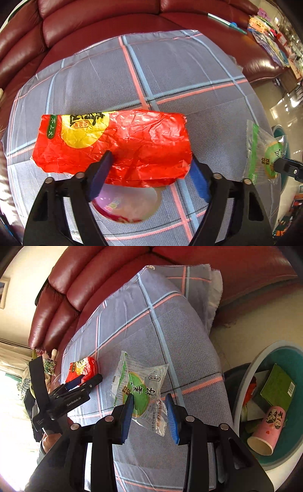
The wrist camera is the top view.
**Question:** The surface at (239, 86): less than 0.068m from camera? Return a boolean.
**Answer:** false

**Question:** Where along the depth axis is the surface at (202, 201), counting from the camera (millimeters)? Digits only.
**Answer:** 101

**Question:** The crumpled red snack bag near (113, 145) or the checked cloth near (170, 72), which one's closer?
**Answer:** crumpled red snack bag

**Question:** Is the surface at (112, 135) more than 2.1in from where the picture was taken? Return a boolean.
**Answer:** true

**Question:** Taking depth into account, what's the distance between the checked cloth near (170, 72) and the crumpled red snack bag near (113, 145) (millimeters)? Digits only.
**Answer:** 132

